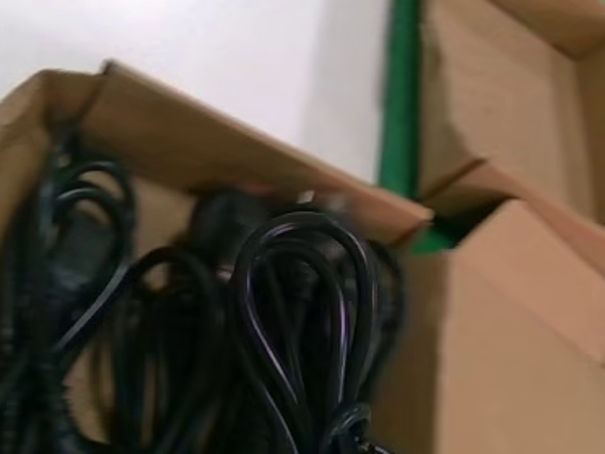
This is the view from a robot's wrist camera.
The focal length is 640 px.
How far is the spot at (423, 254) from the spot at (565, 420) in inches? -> 5.6
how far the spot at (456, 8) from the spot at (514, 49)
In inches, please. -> 2.5
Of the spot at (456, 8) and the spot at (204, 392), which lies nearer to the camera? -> spot at (204, 392)
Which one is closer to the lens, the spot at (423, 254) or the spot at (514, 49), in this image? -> spot at (423, 254)
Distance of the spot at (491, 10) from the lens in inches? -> 20.7
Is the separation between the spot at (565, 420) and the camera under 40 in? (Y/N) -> Y
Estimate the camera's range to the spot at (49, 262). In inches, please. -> 9.5
